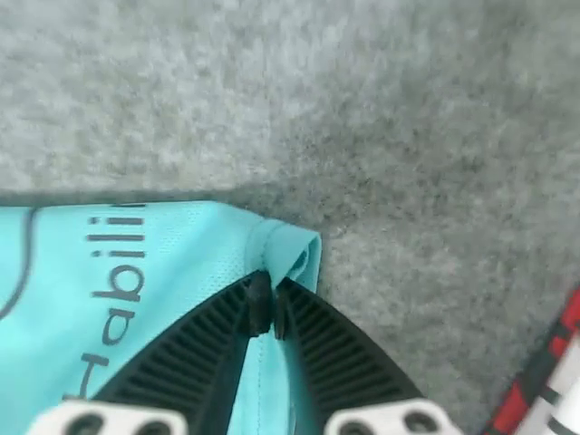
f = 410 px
the surface at (454, 282) observed depth:
15.1cm
3D dist the surface at (498, 319) to the surface at (130, 229):
13.6cm
depth reading for the surface at (323, 183):
14.4cm
distance camera to the surface at (498, 319):
15.4cm
the surface at (130, 229) range from camera:
13.3cm
the surface at (366, 201) camera range:
14.5cm
measured distance the surface at (366, 201) to the surface at (304, 304):
4.8cm
estimated depth of the surface at (275, 290):
12.5cm
